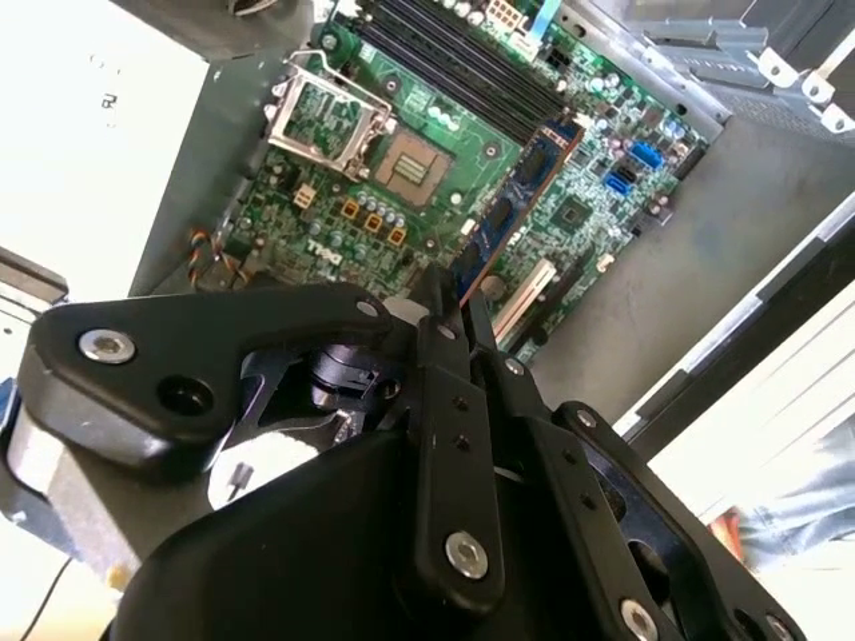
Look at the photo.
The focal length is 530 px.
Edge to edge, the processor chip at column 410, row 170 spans 4 centimeters.
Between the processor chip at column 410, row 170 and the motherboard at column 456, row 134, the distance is 4 centimeters.
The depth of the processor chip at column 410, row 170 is 35 centimeters.
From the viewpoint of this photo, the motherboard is 34 centimeters away.
